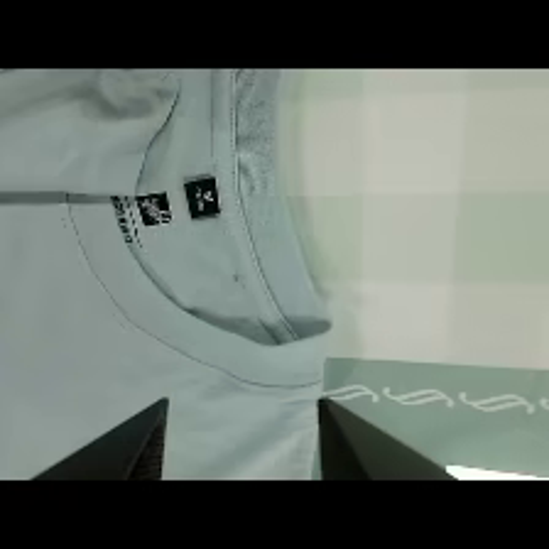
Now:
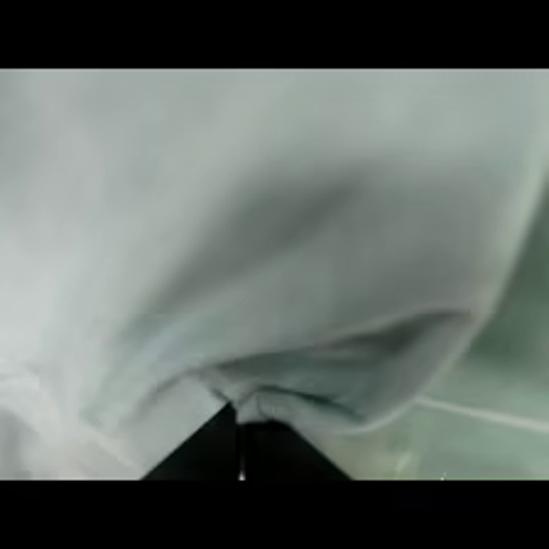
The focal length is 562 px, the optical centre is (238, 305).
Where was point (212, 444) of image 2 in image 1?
on the gripper
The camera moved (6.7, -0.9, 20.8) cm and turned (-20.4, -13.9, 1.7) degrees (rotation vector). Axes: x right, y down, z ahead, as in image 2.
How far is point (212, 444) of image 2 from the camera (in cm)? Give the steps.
Same point in image 1: it moves with the camera, so can't triangulate
Depth ≈ 15.2 cm
